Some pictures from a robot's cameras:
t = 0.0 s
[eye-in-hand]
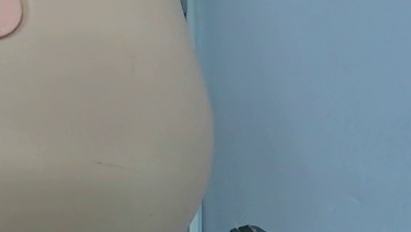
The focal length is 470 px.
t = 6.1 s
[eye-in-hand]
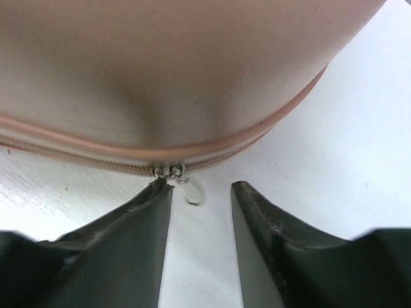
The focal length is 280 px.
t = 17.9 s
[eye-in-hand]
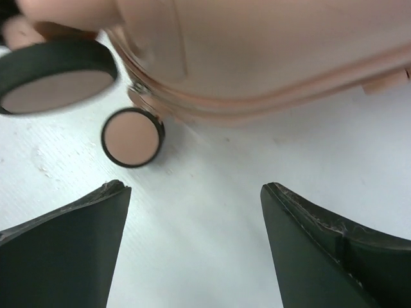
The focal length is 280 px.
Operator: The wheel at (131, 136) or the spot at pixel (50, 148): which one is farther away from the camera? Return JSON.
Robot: {"answer": "spot at pixel (50, 148)"}
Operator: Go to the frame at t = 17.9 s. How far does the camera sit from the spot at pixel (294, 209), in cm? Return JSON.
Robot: {"answer_cm": 10.3}
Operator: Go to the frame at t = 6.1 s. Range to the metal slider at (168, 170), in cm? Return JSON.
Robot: {"answer_cm": 13.6}
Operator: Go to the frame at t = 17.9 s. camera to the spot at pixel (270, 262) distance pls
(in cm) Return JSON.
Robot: {"answer_cm": 28.6}
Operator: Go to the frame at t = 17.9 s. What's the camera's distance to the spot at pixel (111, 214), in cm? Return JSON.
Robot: {"answer_cm": 11.9}
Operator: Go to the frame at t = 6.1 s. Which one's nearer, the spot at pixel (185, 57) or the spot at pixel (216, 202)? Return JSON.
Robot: {"answer": "spot at pixel (185, 57)"}
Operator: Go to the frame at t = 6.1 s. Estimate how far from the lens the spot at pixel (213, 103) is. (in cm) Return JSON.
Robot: {"answer_cm": 10.4}
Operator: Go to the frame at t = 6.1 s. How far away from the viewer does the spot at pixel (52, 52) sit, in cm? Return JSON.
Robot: {"answer_cm": 8.3}
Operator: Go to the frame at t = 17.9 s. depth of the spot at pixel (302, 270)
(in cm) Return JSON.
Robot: {"answer_cm": 9.4}
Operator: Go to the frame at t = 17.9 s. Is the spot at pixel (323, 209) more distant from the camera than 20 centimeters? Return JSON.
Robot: {"answer": false}
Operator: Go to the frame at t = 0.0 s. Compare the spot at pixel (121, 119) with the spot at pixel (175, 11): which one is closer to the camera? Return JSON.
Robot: {"answer": "spot at pixel (121, 119)"}
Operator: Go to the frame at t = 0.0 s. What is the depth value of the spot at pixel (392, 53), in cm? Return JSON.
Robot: {"answer_cm": 34.3}
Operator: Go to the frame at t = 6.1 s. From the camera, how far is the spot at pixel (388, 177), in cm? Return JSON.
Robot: {"answer_cm": 27.1}
